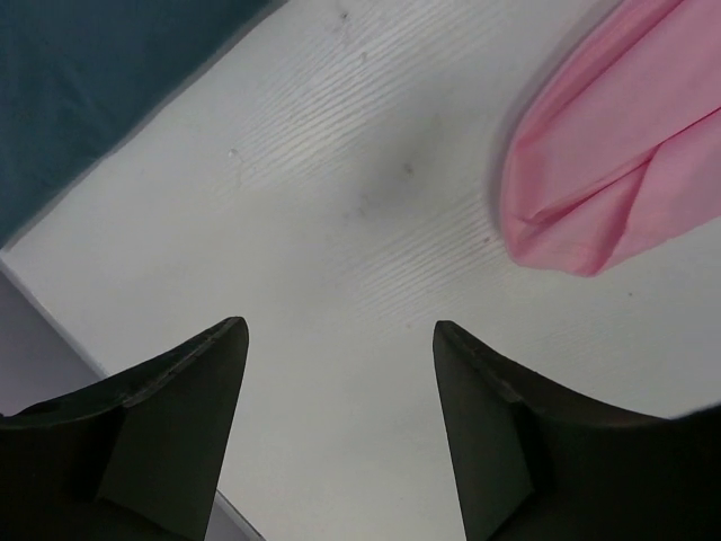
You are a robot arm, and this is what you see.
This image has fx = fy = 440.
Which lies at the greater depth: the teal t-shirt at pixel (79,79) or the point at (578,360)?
point at (578,360)
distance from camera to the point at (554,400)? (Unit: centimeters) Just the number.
7.9
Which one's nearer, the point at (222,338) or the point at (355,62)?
point at (222,338)
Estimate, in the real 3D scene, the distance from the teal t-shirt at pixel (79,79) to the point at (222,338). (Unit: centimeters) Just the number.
19.4
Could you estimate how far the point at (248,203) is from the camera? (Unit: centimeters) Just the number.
27.1
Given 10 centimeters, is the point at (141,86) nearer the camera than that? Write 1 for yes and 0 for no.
0
